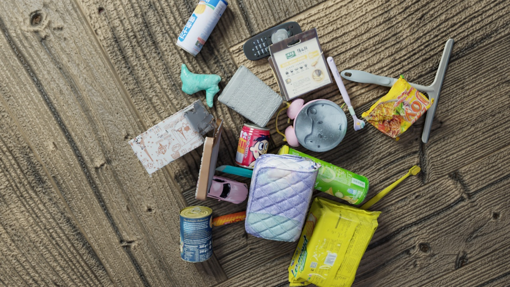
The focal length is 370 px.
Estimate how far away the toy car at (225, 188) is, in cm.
85.4
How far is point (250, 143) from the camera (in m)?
0.793
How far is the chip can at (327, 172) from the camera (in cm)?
84.5
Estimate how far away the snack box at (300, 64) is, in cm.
80.5
